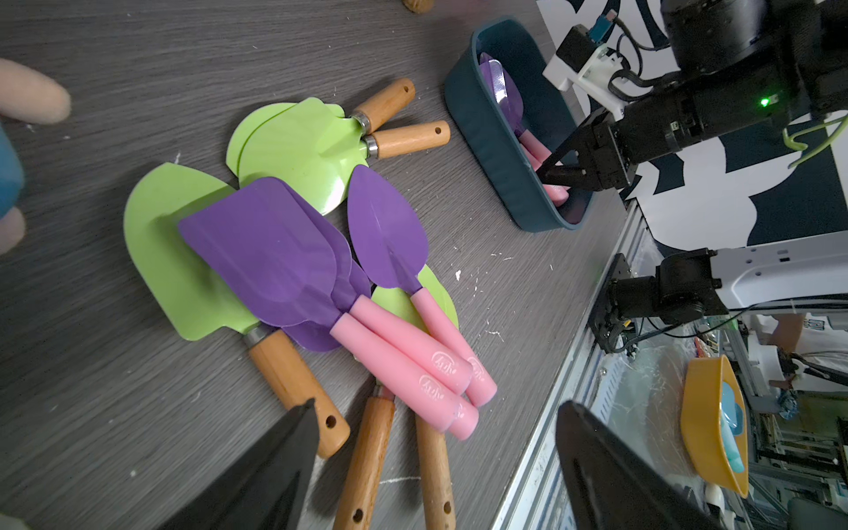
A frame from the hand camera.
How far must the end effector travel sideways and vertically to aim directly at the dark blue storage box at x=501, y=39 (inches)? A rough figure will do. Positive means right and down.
(+3, -6)

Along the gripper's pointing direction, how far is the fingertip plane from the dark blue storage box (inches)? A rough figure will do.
15

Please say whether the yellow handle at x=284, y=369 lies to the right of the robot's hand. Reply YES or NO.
NO

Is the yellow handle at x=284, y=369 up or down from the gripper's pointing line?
down

